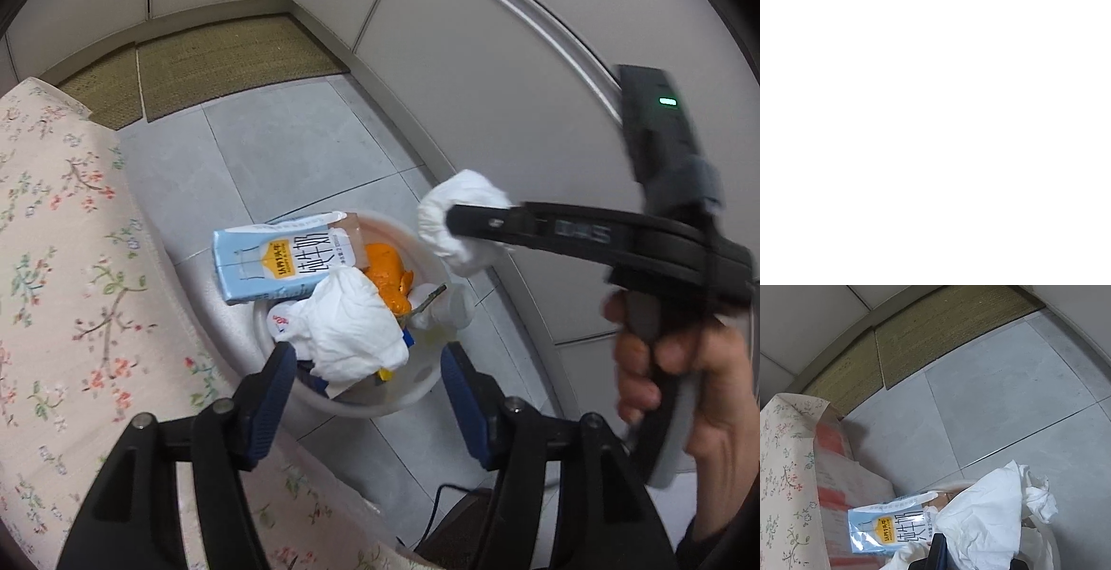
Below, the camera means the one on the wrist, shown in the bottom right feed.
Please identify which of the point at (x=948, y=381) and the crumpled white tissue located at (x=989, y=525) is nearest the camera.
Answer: crumpled white tissue located at (x=989, y=525)
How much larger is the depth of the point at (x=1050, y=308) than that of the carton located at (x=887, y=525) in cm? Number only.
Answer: 22.5
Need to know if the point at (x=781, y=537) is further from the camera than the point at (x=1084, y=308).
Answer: No.
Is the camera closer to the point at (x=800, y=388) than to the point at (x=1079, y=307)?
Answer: No.
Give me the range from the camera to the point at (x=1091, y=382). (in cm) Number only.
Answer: 40.1
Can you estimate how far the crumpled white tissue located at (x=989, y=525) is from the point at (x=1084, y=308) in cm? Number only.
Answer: 38.8
